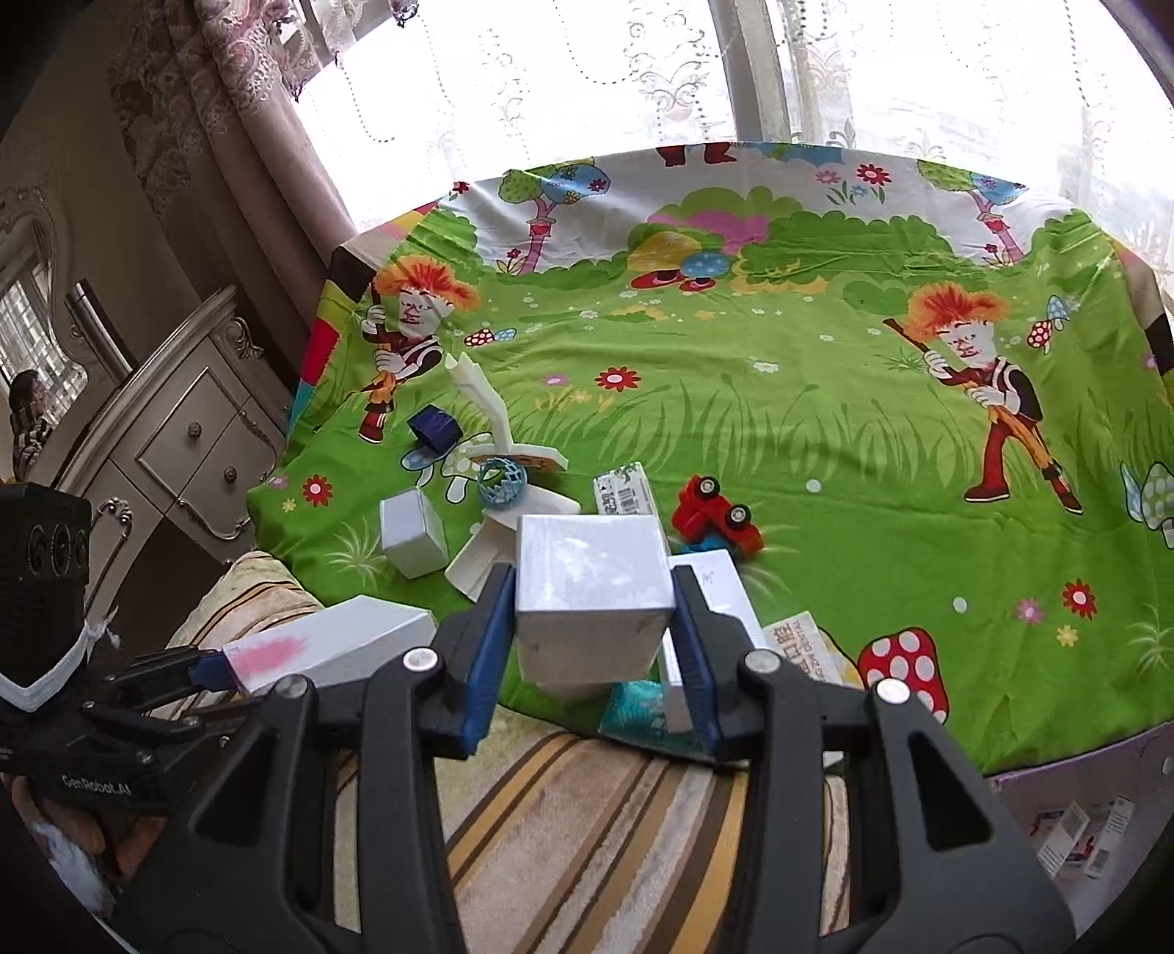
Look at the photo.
Operator: Could you tell me whether the blue lattice ball would fit into a gap 6.7cm wide? Yes or no?
Robot: Yes.
Operator: Could you tell me how far apart the red toy car at x=715, y=511 and the dark blue box at x=431, y=430 really are, in cm?
Robot: 24.2
Operator: The cartoon-print cloth is how far from the camera, in cm?
Robot: 30.5
Operator: What distance separates the cartoon-print cloth at x=806, y=411 from the small white cube box at x=593, y=586, in cm?
Robot: 25.9
Operator: I need to know which of the blue lattice ball and the red toy car is farther from the camera.
Robot: blue lattice ball
